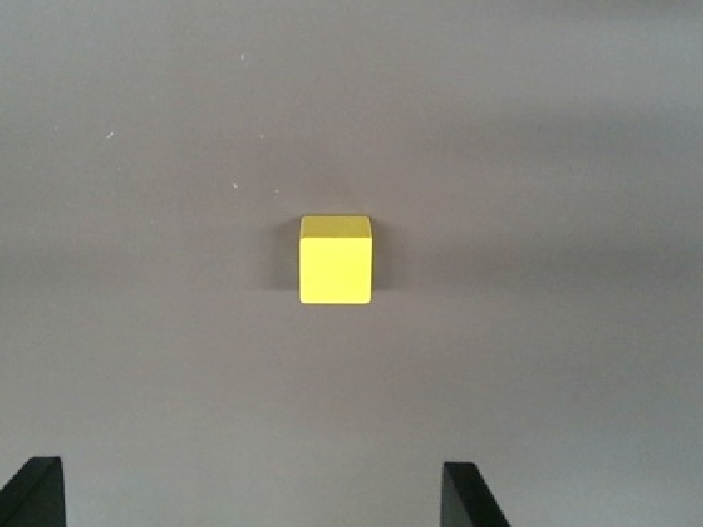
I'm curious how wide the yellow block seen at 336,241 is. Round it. 5 cm
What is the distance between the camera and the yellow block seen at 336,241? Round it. 43 cm
